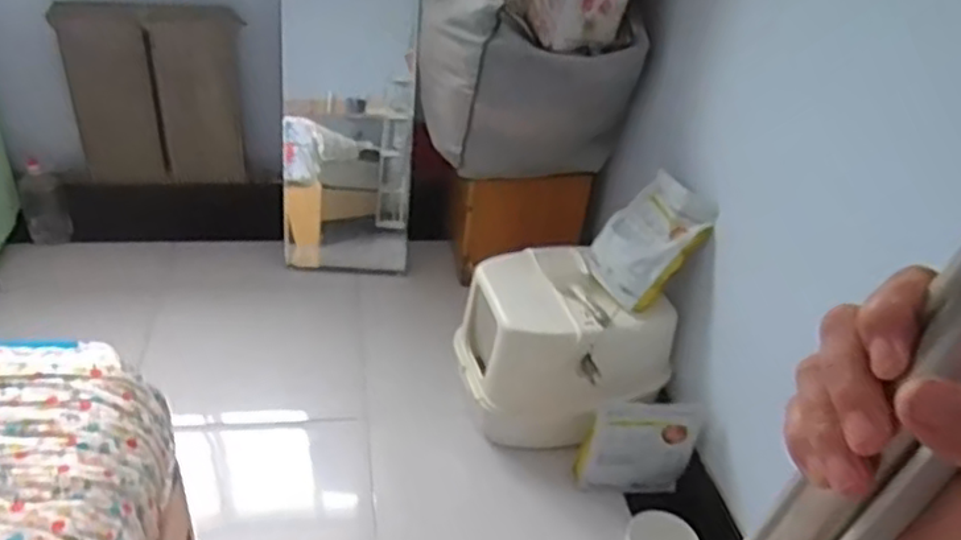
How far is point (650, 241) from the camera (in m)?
1.85
